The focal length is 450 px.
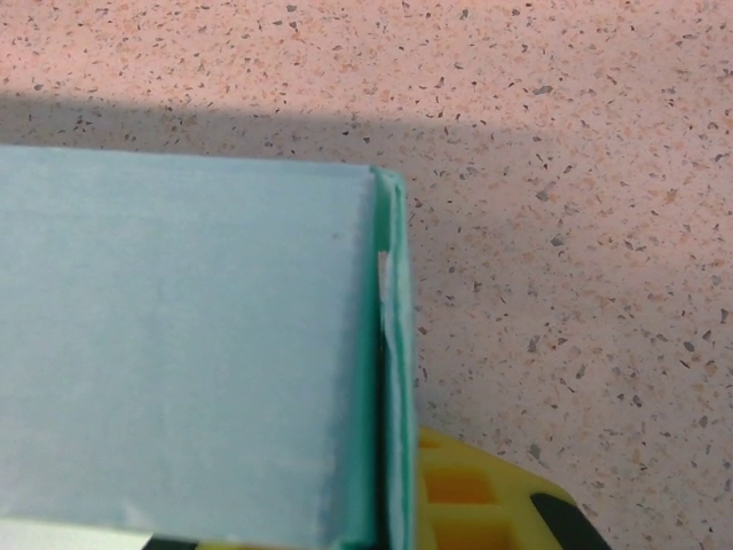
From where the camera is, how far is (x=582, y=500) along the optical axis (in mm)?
128

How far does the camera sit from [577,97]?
166 mm

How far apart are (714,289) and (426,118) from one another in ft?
0.37

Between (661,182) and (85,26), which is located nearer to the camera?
(661,182)

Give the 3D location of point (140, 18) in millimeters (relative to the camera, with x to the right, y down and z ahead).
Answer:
(-98, -112, 191)

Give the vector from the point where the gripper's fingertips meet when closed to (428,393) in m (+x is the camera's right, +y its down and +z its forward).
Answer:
(0.017, 0.001, 0.046)

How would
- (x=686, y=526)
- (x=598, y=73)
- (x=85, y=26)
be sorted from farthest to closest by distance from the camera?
(x=85, y=26)
(x=598, y=73)
(x=686, y=526)

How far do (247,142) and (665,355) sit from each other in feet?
0.53

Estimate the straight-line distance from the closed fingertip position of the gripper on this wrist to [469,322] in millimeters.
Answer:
64

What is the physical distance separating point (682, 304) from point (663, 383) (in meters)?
0.03

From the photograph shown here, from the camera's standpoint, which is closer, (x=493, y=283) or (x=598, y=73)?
(x=493, y=283)

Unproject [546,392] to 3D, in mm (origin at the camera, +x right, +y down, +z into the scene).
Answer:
(55, 35, 137)

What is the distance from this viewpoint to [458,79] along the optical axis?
6.76 inches

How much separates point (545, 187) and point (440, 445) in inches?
4.31

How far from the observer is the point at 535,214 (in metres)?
0.15

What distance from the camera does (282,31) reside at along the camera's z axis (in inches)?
7.25

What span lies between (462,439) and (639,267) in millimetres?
81

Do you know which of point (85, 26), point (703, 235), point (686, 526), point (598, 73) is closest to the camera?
point (686, 526)

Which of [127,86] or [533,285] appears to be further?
[127,86]

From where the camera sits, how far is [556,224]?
0.15m

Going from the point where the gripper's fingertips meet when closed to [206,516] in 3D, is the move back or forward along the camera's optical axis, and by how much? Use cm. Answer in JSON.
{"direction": "back", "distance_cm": 3.5}

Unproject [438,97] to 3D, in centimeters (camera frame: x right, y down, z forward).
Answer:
(2.7, -6.9, 17.0)

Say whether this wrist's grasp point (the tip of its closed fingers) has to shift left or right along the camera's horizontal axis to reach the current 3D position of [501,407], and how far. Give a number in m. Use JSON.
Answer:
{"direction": "right", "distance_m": 0.039}

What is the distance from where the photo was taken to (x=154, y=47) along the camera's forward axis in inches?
7.33

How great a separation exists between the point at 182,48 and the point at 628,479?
0.735ft

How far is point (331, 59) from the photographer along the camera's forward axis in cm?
17.8

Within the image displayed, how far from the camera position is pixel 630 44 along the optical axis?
171mm
